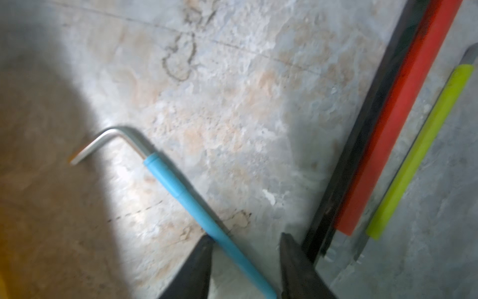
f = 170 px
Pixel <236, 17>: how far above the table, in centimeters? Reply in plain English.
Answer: It's 0.0 cm up.
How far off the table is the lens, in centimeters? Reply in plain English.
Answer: The camera is at 8.8 cm.
